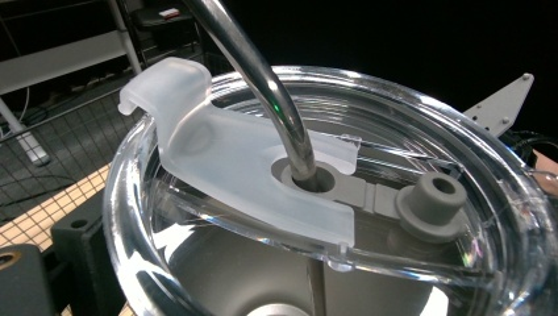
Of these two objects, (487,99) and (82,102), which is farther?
(82,102)

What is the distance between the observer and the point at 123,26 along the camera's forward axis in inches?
70.90

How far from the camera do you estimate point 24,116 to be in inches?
69.54

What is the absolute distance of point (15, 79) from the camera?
1576mm

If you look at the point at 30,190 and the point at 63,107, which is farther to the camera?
the point at 63,107

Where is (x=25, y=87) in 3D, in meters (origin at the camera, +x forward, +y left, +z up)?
(1.750, 1.565, 0.437)

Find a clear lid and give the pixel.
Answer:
(341, 225)

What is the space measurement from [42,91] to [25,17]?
481 mm

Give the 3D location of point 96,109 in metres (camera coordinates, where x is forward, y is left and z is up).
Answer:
(1.856, 1.193, 0.316)

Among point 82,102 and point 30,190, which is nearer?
point 30,190

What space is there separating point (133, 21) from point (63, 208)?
1.86 metres

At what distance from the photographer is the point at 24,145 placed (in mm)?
1516

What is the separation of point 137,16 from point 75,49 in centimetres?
42.6

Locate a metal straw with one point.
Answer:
(263,79)

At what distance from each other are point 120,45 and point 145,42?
21.5cm

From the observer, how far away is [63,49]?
5.509 ft

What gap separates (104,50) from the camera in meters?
1.83

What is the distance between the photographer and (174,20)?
184.3cm

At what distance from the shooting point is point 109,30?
183.3 cm
